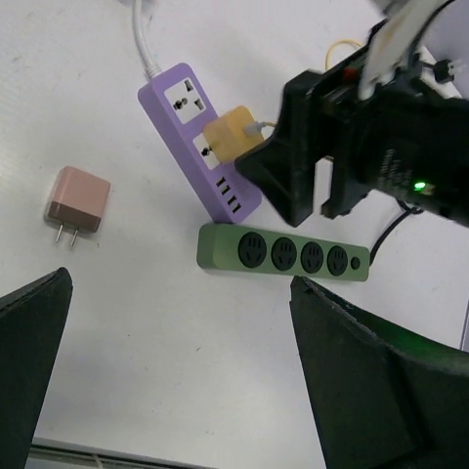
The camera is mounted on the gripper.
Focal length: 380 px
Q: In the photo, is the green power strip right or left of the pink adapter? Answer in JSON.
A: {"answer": "right"}
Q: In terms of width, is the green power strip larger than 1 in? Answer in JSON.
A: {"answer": true}
